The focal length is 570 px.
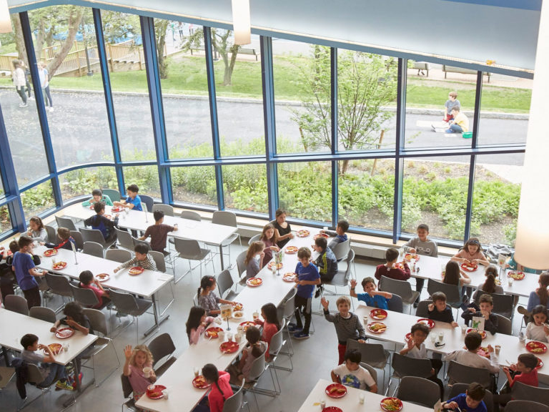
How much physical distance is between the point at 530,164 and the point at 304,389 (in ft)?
19.4

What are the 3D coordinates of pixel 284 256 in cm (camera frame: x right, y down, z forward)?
(17, 82, 936)

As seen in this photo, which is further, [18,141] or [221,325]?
[18,141]

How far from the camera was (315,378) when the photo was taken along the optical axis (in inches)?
308

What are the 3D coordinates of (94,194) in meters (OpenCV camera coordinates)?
(-3.55, -0.22, 11.09)

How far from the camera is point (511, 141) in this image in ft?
32.4

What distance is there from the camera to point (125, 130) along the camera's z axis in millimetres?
12529

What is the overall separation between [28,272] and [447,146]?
24.2 feet

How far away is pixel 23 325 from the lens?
768cm

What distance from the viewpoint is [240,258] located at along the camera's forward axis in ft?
30.2

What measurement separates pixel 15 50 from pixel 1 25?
3.59m

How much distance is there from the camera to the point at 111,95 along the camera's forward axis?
12.3 m

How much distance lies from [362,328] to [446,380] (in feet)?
4.53

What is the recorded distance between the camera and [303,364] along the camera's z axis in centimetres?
811

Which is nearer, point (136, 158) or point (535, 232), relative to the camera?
point (535, 232)

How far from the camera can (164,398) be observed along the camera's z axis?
6.08 metres

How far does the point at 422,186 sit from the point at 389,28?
10.4 feet

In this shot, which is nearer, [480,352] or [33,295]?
[480,352]

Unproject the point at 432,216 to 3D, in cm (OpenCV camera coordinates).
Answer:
(293, 19, 1078)

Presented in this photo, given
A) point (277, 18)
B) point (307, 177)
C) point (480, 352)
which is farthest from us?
point (307, 177)

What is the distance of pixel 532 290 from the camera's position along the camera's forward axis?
26.9 feet

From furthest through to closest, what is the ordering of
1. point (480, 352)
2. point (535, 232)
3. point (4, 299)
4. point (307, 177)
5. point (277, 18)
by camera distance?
point (307, 177)
point (277, 18)
point (4, 299)
point (480, 352)
point (535, 232)

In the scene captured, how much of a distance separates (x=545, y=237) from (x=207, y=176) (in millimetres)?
10372
